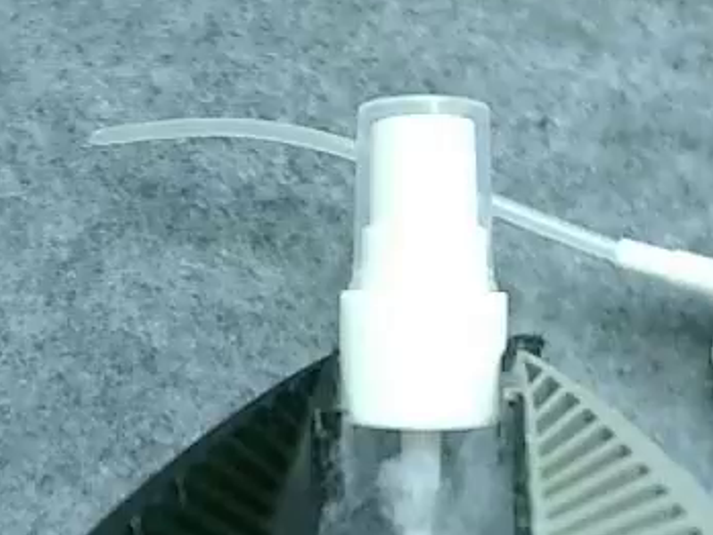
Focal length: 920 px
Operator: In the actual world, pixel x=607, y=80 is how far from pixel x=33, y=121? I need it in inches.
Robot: 4.2 inches
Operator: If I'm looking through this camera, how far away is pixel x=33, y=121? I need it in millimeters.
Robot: 178 millimeters
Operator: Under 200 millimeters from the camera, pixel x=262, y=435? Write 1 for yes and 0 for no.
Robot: 1
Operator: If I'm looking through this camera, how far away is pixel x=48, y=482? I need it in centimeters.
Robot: 17.6 centimeters
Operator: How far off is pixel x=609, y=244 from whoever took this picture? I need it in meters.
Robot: 0.138 meters
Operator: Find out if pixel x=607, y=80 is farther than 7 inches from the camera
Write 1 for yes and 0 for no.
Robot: 0
